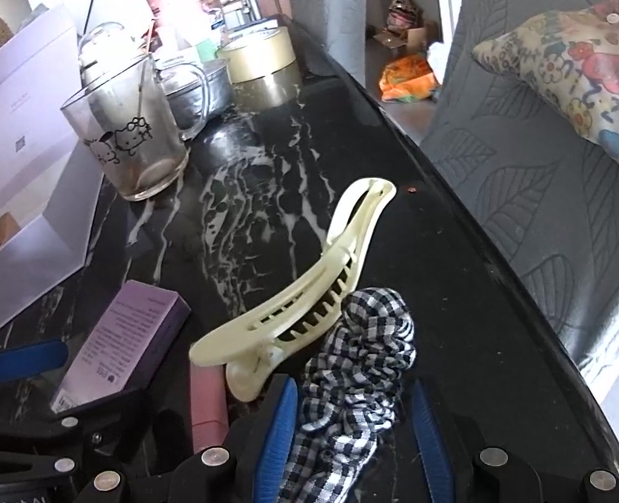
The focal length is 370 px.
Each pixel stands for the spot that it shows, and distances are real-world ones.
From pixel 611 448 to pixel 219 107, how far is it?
419 mm

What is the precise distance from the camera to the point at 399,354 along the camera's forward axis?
0.390 feet

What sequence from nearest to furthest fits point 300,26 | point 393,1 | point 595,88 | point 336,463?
point 336,463
point 595,88
point 300,26
point 393,1

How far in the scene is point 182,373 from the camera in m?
0.17

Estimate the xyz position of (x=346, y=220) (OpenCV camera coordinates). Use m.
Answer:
(0.016, -0.014, 0.163)

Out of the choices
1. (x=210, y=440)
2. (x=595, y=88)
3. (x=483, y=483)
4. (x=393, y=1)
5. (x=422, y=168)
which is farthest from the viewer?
(x=393, y=1)

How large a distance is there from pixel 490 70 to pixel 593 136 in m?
0.12

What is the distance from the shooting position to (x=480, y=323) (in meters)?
0.14

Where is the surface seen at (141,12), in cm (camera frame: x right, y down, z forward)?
(-28.2, -39.1, 47.3)

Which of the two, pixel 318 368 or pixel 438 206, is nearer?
pixel 318 368

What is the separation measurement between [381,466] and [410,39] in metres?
2.29

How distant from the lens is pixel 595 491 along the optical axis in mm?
49

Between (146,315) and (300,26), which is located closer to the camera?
(146,315)

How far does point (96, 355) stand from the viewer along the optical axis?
17.1 centimetres

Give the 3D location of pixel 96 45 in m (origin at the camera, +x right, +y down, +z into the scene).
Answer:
(-0.292, -0.279, 0.387)

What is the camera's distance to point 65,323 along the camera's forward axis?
22.5cm

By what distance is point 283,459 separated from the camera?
0.09 m

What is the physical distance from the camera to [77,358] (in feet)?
0.57

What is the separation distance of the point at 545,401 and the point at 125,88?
0.31 meters

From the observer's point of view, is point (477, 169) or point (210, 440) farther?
point (477, 169)

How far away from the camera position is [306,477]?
0.10m

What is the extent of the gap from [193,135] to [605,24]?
33.2cm

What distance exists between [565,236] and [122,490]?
333 mm
